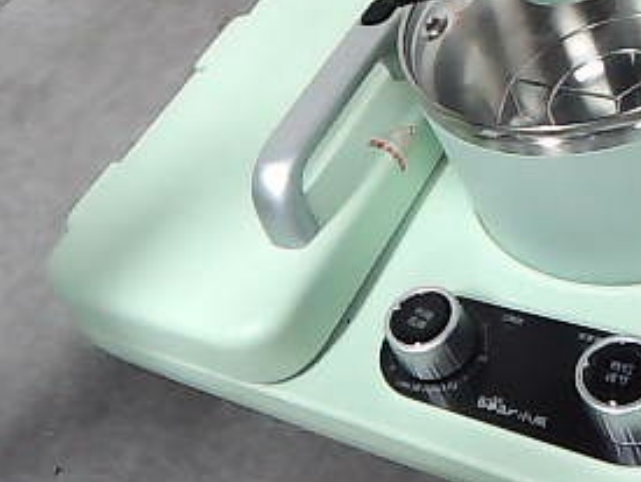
The distance from the camera to pixel x=455, y=376 is 428 mm.
The depth of pixel x=1, y=348 is 656 mm.
The depth of pixel x=252, y=441 is 527 mm.
Pixel x=115, y=243 appears at a camera distance of 527 mm.
The straight-line distance between pixel x=541, y=164 and pixel x=583, y=19 is 82 mm.
Between pixel x=583, y=19 and pixel x=1, y=8, the greater distance from the camera belongs to pixel x=1, y=8.
The depth of pixel x=541, y=164 is 383 mm.
In the real scene, pixel x=1, y=348 and pixel x=115, y=243 are separated by 169 mm, point to point.
